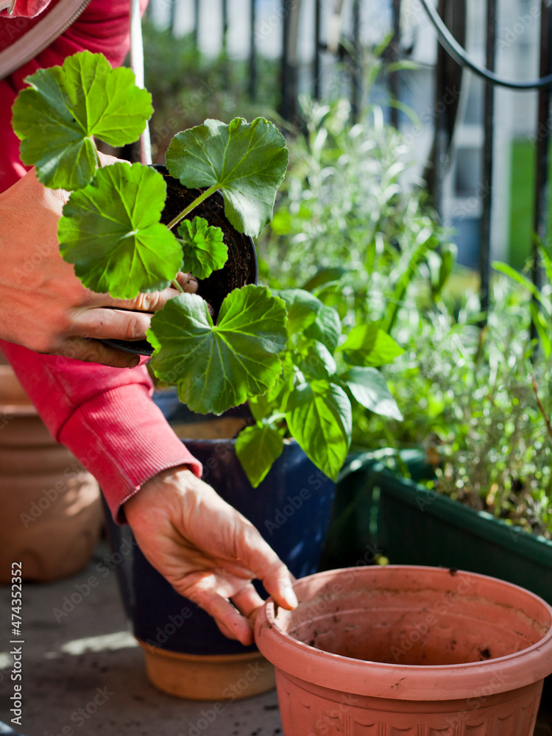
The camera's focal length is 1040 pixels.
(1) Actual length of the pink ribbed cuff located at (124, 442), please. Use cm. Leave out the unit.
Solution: 12.6
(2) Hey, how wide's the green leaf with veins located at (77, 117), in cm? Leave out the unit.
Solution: 8.8
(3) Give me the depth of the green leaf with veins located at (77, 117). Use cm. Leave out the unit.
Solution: 65.1
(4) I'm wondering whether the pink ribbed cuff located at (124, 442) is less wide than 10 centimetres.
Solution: Yes
